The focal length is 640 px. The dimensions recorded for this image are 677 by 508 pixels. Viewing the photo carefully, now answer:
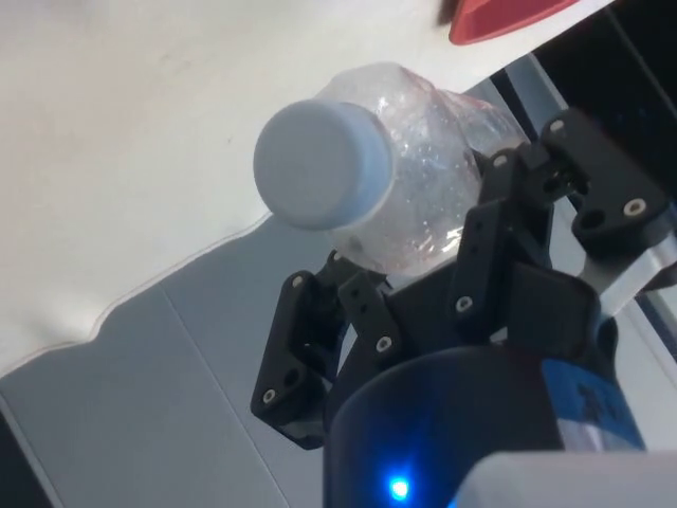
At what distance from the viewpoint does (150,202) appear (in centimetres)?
48.1

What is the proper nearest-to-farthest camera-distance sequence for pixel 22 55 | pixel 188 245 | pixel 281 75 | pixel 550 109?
1. pixel 22 55
2. pixel 281 75
3. pixel 188 245
4. pixel 550 109

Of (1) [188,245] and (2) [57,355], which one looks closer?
(1) [188,245]

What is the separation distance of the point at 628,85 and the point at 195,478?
1.916 meters

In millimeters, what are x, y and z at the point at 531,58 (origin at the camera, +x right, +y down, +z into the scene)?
(429, -465, 1455)

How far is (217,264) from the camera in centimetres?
130.7

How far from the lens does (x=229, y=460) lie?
130.2cm

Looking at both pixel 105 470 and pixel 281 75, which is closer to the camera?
pixel 281 75

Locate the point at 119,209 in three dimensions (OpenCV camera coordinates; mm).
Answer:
(-157, -40, 459)

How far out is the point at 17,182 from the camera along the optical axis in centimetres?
34.2

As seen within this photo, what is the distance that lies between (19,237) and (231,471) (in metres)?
0.994

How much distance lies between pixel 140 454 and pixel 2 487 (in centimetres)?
26.8

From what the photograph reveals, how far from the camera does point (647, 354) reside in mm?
1281

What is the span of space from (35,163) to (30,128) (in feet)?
0.120

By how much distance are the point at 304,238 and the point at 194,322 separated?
28.0 centimetres

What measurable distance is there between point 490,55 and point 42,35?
48.6 cm

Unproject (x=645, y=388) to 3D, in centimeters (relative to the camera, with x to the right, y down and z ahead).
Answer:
(60.2, 24.3, 127.8)

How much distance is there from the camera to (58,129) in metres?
0.316

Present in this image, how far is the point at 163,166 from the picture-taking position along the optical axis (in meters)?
0.431

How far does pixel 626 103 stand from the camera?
224.8 centimetres

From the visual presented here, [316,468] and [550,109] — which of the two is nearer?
[316,468]

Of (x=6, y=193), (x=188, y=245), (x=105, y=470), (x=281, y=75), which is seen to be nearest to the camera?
(x=6, y=193)

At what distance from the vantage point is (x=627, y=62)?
224.7 cm
